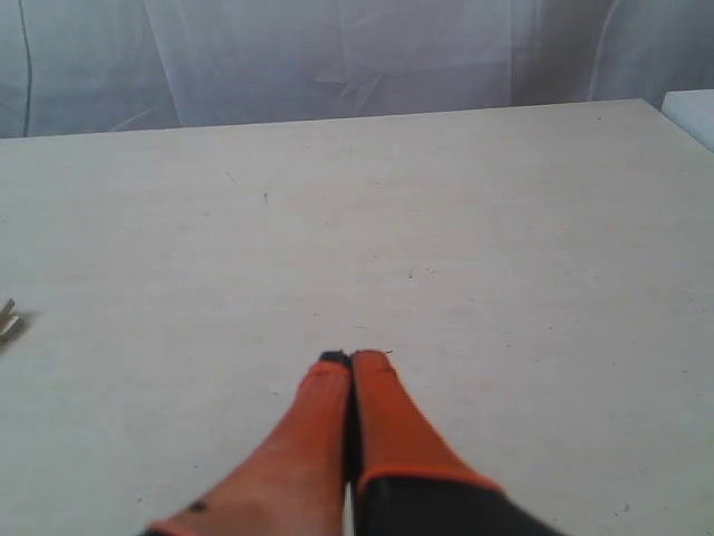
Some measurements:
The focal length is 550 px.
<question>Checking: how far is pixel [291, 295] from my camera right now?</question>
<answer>40.9cm</answer>
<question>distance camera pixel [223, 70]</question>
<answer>73.8cm</answer>
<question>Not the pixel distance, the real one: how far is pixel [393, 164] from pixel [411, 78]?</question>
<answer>22.0cm</answer>
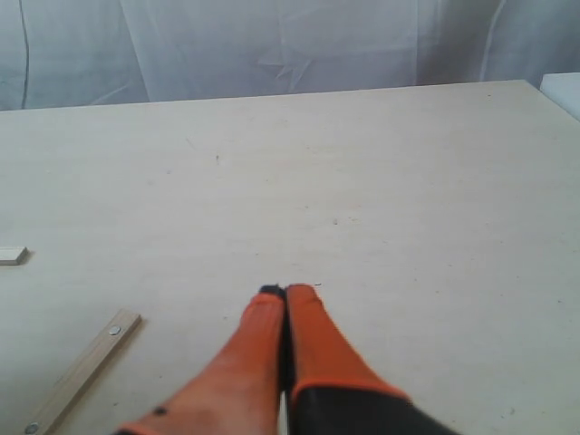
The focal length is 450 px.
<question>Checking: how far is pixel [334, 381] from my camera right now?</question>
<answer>7.3cm</answer>
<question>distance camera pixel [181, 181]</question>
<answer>49.3cm</answer>
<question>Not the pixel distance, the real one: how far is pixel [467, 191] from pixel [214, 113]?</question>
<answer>35.7cm</answer>
